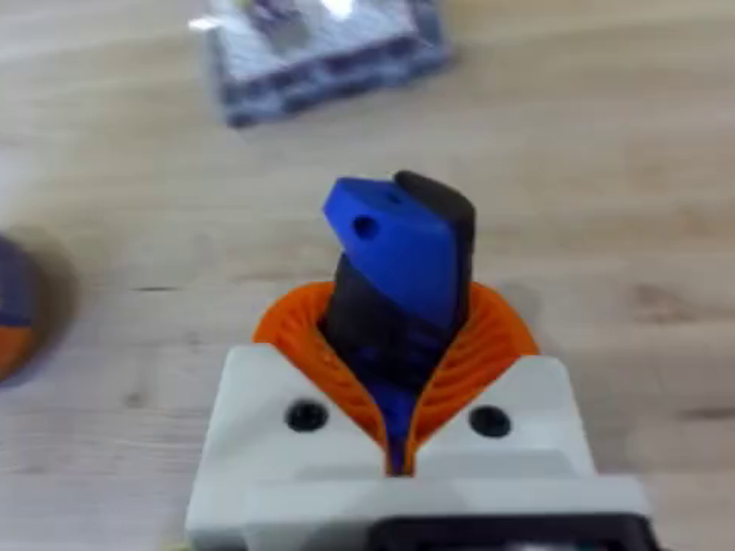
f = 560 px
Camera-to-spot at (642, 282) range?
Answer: 37.7 centimeters
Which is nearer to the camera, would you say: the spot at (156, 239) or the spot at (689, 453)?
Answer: The spot at (689, 453)
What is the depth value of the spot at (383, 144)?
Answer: 43.4 centimeters
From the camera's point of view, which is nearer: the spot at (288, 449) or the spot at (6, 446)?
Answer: The spot at (288, 449)
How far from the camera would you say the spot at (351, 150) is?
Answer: 43.8 centimeters
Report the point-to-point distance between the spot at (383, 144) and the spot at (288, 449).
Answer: 35.0 centimeters
